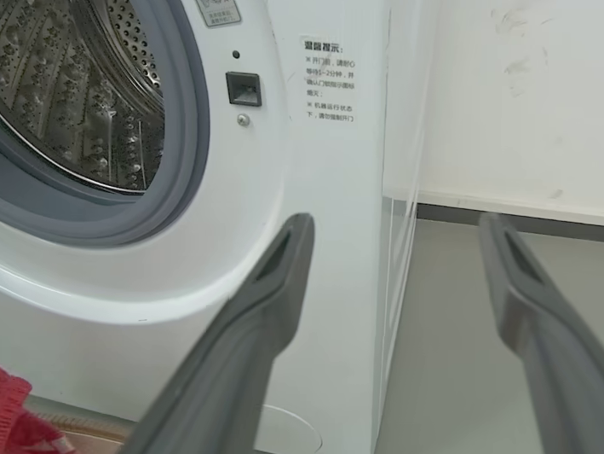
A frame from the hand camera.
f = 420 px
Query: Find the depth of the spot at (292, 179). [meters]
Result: 0.301 m.
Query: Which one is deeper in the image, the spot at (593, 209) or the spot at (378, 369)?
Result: The spot at (593, 209).
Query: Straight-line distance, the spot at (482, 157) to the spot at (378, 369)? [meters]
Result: 0.602 m.
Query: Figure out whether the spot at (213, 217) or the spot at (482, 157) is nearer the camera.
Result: The spot at (213, 217).
